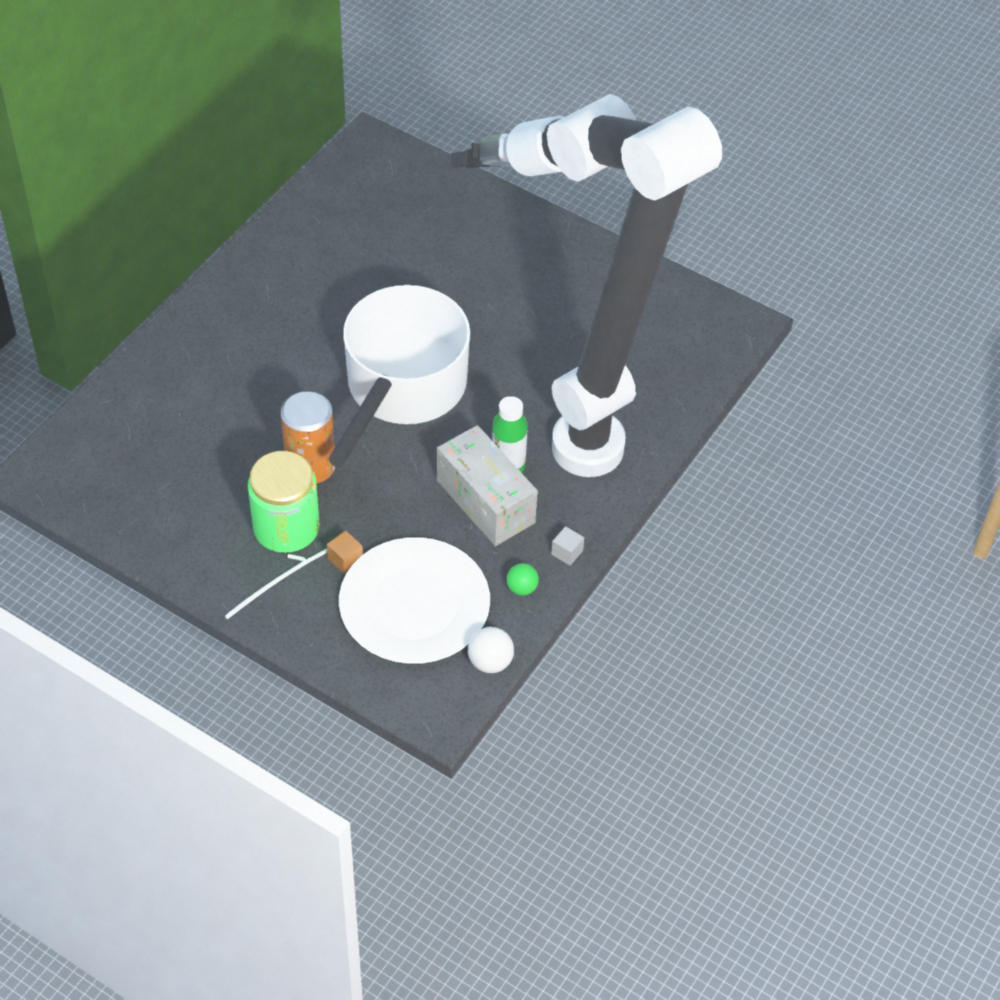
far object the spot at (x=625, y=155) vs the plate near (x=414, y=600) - The plate near (x=414, y=600)
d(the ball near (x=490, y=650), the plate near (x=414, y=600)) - 0.15 meters
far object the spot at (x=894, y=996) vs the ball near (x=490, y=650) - The spot at (x=894, y=996)
